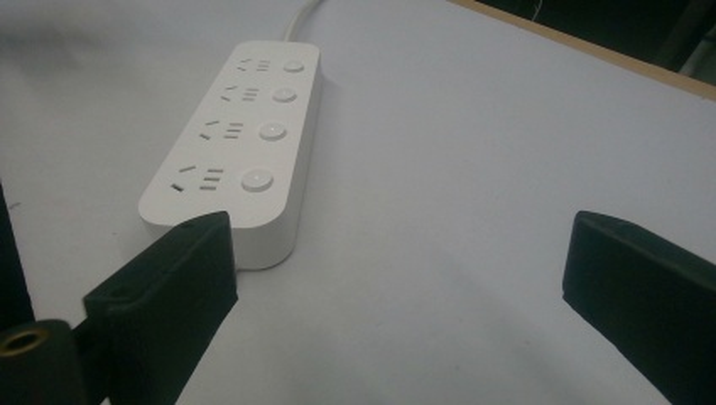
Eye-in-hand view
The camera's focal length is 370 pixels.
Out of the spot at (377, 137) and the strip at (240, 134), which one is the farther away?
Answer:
spot at (377, 137)
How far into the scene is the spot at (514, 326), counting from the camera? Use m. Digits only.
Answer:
0.170
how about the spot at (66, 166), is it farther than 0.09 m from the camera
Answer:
yes
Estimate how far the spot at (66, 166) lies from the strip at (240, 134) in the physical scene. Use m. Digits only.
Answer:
0.117
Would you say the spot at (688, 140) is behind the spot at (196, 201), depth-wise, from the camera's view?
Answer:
yes
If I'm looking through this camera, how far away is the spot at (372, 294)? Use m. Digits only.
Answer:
0.176
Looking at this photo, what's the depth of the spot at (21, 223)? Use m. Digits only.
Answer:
0.193
